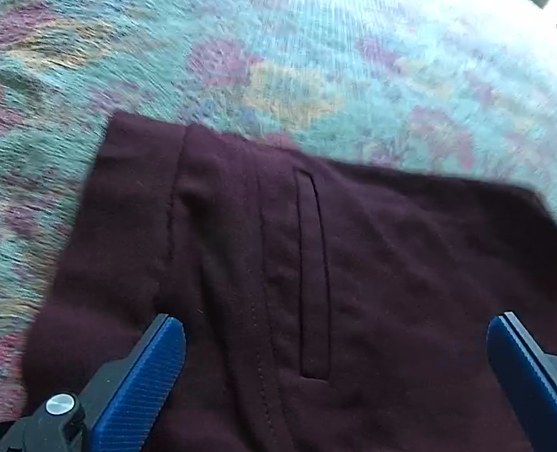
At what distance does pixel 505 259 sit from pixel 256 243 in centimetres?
16.5

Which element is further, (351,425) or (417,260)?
(417,260)

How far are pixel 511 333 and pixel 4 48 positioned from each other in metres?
0.300

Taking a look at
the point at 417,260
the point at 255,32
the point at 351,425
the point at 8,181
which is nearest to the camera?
the point at 351,425

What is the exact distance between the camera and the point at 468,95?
1.253 feet

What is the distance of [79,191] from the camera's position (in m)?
0.170

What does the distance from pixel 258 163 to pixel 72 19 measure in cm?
19.2

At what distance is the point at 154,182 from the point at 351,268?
3.55 inches

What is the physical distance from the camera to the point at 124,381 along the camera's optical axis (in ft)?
0.270

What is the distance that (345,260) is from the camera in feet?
0.573

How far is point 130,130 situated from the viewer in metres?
0.175

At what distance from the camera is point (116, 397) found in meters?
0.076

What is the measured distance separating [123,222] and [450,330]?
0.512 feet

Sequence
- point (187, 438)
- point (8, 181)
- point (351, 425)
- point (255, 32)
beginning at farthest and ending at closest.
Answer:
point (255, 32) → point (8, 181) → point (351, 425) → point (187, 438)

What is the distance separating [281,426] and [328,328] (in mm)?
44

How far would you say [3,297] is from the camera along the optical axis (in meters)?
0.132

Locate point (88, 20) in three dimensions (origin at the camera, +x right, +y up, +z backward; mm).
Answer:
(-141, 142, -242)

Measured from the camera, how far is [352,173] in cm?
22.2

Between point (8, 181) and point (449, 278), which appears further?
point (449, 278)

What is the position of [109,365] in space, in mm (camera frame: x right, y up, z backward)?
(-41, -33, -87)

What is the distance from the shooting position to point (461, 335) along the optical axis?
0.184 m

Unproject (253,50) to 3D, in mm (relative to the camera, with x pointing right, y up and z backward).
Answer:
(-21, 129, -282)

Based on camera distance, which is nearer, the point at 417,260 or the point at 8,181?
the point at 8,181
